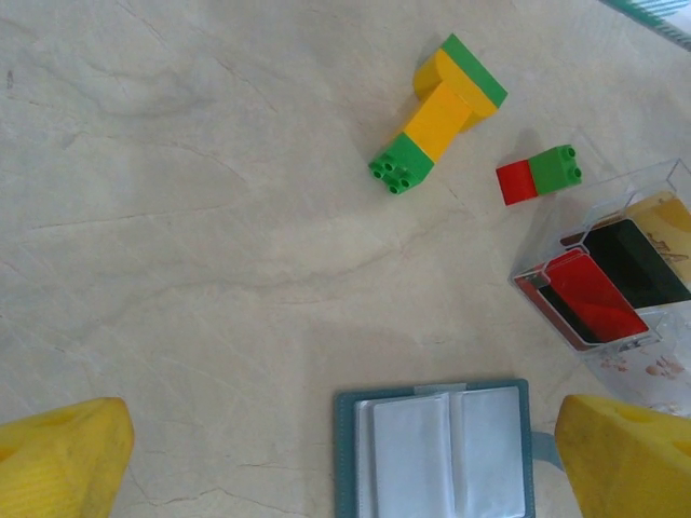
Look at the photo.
Operator: Can you measure point [45, 372] to the green cube at [556, 169]? Reply in plain English.
Robot: Straight line: 35.6 cm.
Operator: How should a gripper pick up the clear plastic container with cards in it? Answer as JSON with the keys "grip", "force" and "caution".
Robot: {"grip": "hold it by opposite outer sides", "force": "gentle", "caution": "keep it level so the cards do not slide out, and avoid squeezing hard enough to crack the plastic"}
Operator: In three-dimensional space, how far apart are the small red cube at [517, 183] and point [281, 63]? Reply in plain English.
Robot: Somewhere around 20.6 cm.
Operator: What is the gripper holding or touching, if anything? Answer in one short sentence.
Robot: The gripper does not appear to be holding or touching anything.
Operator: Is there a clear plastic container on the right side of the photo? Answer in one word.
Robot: Yes
